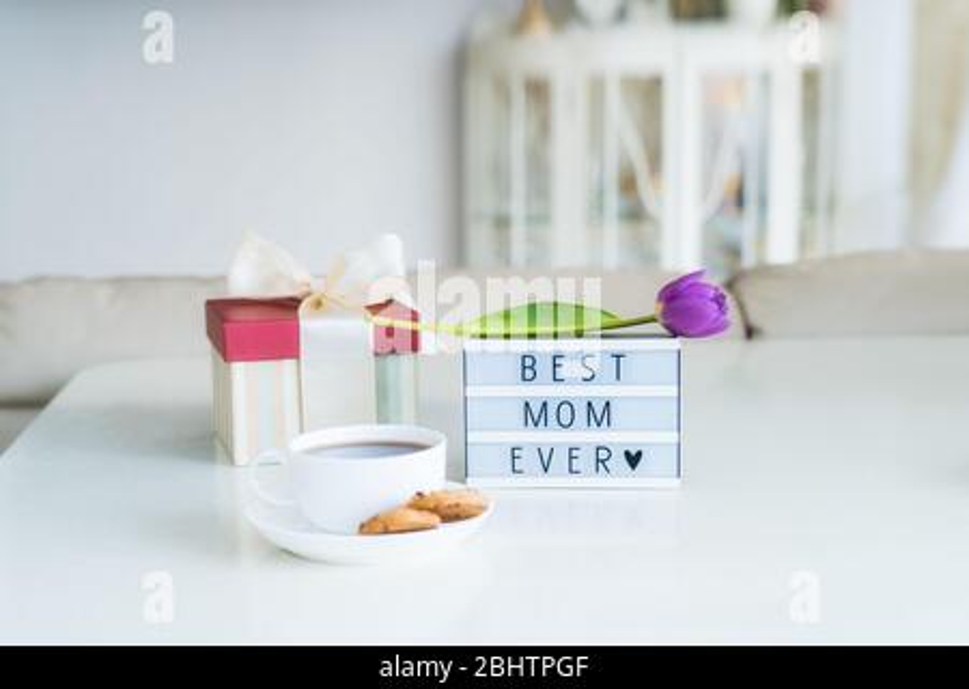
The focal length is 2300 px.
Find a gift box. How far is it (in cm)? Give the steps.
Position in the image: (304, 371)
Endpoints: (214, 380), (414, 360)
Apparent size = √((414 - 214)² + (380 - 360)²) = 201 px
Real size ≈ 14.8 cm
Distance = focal length × real size / apparent size = 2300 × 14.8 / 201 = 169.4 cm
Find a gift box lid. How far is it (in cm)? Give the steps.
Position in the image: (283, 328)
Endpoints: (205, 326), (418, 332)
Apparent size = √((418 - 205)² + (332 - 326)²) = 213 px
Real size ≈ 15.5 cm
Distance = focal length × real size / apparent size = 2300 × 15.5 / 213 = 167.4 cm
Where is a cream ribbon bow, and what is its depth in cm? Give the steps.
Position in the image: (328, 289)
Endpoints: (229, 274), (403, 278)
Apparent size = √((403 - 229)² + (278 - 274)²) = 174 px
Real size ≈ 12.8 cm
Distance = focal length × real size / apparent size = 2300 × 12.8 / 174 = 169.2 cm
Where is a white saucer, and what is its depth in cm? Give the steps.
Position in the image: (352, 543)
Endpoints: (257, 530), (472, 535)
Apparent size = √((472 - 257)² + (535 - 530)²) = 215 px
Real size ≈ 13.1 cm
Distance = focal length × real size / apparent size = 2300 × 13.1 / 215 = 140.1 cm
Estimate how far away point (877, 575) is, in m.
1.392
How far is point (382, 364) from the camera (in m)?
1.707
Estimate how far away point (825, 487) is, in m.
1.601
